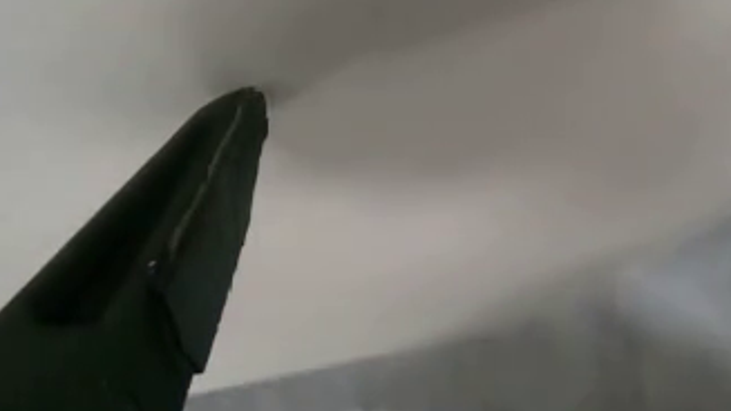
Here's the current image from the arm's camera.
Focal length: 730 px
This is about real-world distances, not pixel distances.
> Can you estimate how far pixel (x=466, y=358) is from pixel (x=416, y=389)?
2.7 in
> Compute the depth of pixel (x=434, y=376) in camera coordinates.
31.5 in
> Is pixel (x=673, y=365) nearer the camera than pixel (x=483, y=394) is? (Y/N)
Y
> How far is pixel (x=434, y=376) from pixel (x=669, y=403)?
9.7 in
